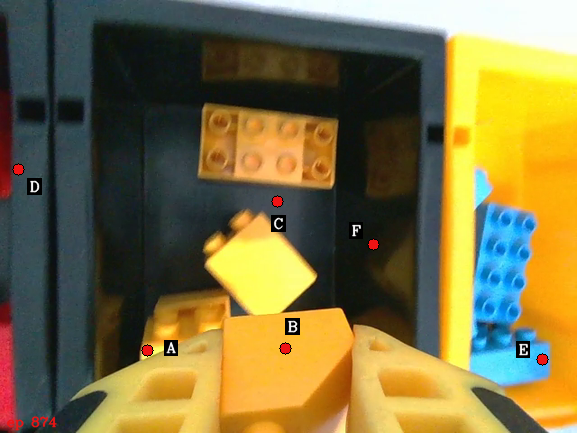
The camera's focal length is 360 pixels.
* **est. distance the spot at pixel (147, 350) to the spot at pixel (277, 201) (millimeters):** 95
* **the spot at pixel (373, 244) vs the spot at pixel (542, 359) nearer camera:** spot at pixel (373, 244)
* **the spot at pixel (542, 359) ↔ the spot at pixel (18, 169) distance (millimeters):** 244
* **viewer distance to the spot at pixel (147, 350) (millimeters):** 121
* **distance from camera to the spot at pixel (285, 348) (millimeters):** 78
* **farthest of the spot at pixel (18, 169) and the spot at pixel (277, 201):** spot at pixel (277, 201)
